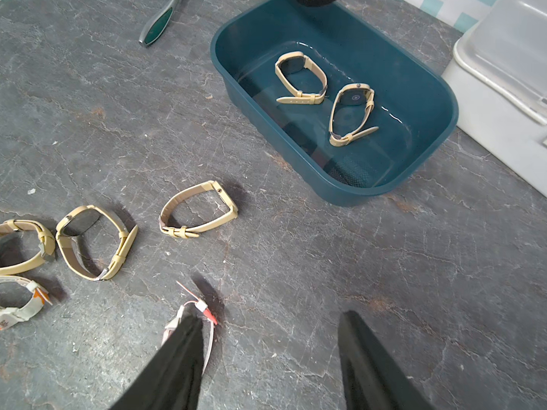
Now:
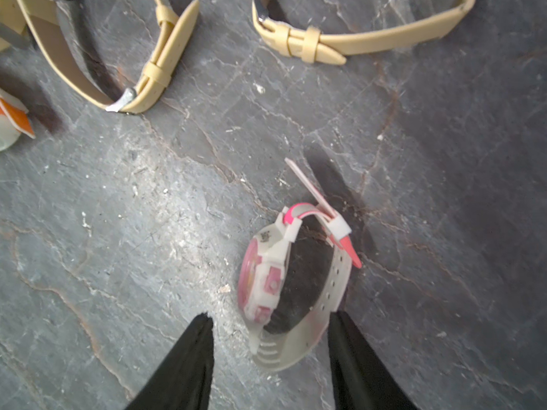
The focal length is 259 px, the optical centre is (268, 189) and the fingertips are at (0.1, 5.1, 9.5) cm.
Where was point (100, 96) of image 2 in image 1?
[89, 275]
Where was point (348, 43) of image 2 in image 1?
[198, 229]
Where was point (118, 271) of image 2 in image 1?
[92, 374]
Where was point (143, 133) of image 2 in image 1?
[110, 288]
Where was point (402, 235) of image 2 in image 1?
[243, 305]
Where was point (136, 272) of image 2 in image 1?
[104, 372]
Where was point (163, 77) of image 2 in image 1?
[121, 259]
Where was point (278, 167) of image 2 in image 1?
[180, 288]
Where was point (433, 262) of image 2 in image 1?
[260, 315]
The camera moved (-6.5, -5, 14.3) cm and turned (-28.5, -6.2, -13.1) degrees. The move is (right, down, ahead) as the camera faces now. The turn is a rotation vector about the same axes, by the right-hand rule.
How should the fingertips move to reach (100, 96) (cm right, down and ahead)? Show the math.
Match in image 1: (89, 275)
Lens distortion: small
Without the rotation = (89, 275) rotated by (28.5, 6.2, 13.1) degrees = (128, 105)
Shift in x = 128 − 100 = 28 px
Pixels from centre = 128 − 268 = -140 px
Depth = (focal length × move right − pixels from centre × move ahead) / shift = (259 × (-6.5) − (-140) × 14.3) / 28 = (-1683.5 − (-2002)) / 28 = 318.5 / 28 = 11.4 cm
Right of the camera ≈ -7.5 cm
Down from the camera ≈ -3.8 cm
From the fingertips = (right, down, depth) − fingertips = (-7.5, -3.8, 11.4) − (0.1, 5.1, 9.5) = (-7.6, -8.9, 1.9) cm
Is that point where the fingertips would close? no
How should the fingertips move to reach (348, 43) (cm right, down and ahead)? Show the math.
Match in image 1: (198, 229)
Lens distortion: small
Without the rotation = (198, 229) rotated by (28.5, 6.2, 13.1) degrees = (232, 83)
Shift in x = 232 − 348 = -116 px
Pixels from centre = 232 − 268 = -36 px
Depth = (focal length × move right − pixels from centre × move ahead) / shift = (259 × (-6.5) − (-36) × 14.3) / (-116) = (-1683.5 − (-514.8)) / (-116) = -1168.7 / (-116) = 10.1 cm
Right of the camera ≈ 3.1 cm
Down from the camera ≈ -5.3 cm
From the fingertips = (right, down, depth) − fingertips = (3.1, -5.3, 10.1) − (0.1, 5.1, 9.5) = (3.0, -10.4, 0.6) cm
Is that point where the fingertips would close? no
